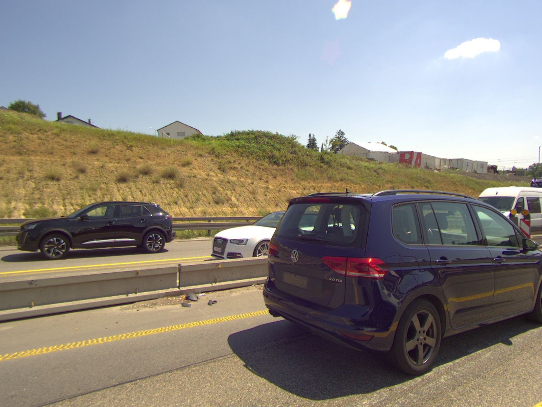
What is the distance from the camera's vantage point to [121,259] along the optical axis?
8571 millimetres

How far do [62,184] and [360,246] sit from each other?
1820 centimetres

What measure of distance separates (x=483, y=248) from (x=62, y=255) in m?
9.51

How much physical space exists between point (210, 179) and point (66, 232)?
46.7 feet

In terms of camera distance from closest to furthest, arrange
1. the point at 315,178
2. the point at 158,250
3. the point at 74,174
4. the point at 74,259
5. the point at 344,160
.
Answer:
the point at 74,259 < the point at 158,250 < the point at 74,174 < the point at 315,178 < the point at 344,160

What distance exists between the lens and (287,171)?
93.2 feet

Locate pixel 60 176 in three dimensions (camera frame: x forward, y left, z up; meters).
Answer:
(17.36, 11.18, 1.39)

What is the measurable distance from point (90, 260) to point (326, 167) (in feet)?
82.9

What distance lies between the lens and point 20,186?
1558 cm

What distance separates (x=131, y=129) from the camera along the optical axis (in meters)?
25.5

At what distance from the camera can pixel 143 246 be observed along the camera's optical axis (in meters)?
10.9

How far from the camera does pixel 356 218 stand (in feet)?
9.06

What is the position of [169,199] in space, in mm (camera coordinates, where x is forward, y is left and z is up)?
(19039, 5860, 194)

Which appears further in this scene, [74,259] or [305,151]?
[305,151]

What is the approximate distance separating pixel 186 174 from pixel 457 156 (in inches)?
2343

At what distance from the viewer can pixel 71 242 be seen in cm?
886

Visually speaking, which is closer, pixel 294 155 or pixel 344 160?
pixel 294 155

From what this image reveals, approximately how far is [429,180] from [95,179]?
33750 millimetres

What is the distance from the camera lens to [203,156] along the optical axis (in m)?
25.2

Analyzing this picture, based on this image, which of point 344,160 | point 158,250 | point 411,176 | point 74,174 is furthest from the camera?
point 411,176

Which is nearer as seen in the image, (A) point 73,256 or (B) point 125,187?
(A) point 73,256

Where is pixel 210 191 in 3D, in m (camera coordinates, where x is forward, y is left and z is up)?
(21.53, 3.95, 0.78)

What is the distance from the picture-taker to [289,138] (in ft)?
111
